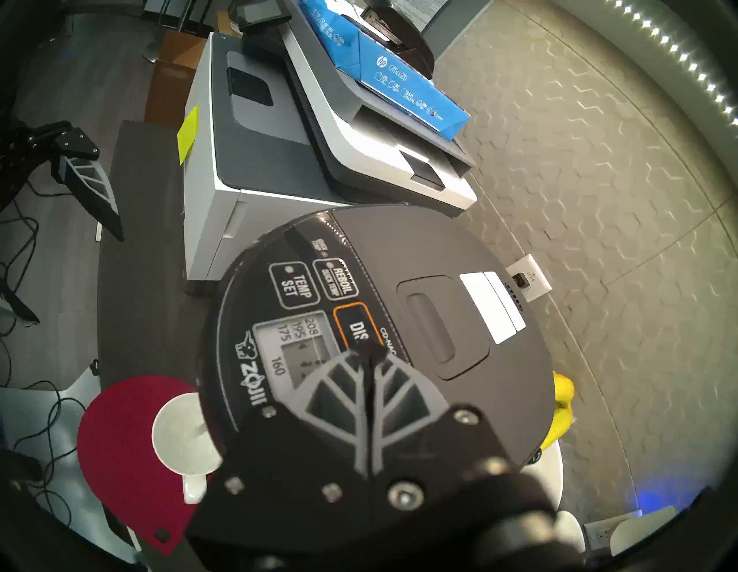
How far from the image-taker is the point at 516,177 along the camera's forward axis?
0.503 m

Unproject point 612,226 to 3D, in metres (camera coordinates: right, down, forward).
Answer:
(0.391, -0.084, 0.387)

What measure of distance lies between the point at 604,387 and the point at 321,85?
60.4 cm

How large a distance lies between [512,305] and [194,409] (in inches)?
12.54

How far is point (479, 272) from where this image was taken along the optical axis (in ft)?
0.707

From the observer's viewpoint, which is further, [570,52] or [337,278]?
[570,52]

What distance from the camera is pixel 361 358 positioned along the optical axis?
98 mm

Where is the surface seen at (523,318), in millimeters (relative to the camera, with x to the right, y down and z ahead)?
(134, 32, 226)

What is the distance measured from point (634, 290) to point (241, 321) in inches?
20.83

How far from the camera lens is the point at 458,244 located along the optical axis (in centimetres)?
22.7

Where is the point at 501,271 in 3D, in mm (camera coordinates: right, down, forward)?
(125, -8, 251)

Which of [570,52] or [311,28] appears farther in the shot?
[570,52]

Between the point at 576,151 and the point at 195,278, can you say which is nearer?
the point at 195,278

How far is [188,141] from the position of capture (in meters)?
0.382

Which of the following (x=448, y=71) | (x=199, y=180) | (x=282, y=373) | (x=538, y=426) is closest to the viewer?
(x=282, y=373)

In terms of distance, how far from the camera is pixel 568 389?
14.69 inches

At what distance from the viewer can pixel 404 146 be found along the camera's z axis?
359 millimetres

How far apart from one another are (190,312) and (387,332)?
37.4 centimetres

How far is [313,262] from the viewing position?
0.133m

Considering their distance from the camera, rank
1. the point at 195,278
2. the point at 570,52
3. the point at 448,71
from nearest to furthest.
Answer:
the point at 195,278
the point at 570,52
the point at 448,71

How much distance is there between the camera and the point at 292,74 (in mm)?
377

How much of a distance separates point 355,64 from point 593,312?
1.628ft

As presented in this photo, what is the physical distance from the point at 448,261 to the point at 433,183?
0.664 ft
